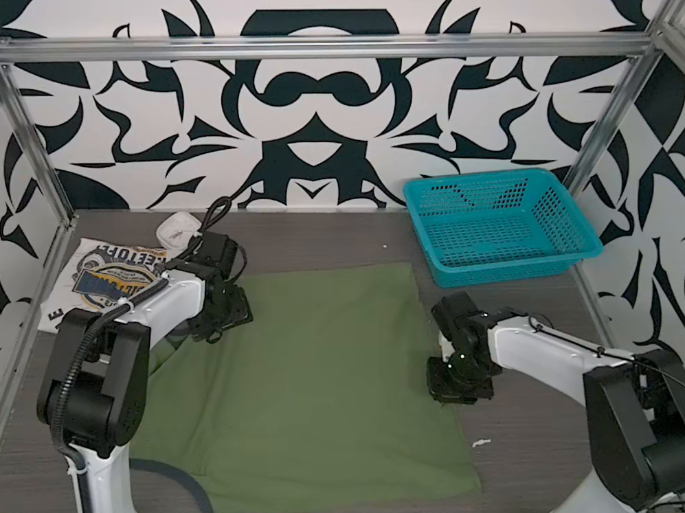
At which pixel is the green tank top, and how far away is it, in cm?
(332, 393), 94.5 cm
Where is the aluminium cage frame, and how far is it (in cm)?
(8, 51), 95.3 cm
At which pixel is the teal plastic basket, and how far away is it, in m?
(514, 224), 1.217 m
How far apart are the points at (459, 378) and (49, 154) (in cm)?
96.4
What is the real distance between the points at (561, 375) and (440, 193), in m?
0.664
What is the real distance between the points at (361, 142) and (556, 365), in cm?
69.2
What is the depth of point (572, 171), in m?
1.185
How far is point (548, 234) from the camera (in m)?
1.161
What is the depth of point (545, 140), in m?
1.139
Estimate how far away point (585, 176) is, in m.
1.169
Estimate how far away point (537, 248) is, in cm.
116.4
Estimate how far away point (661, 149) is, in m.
0.944
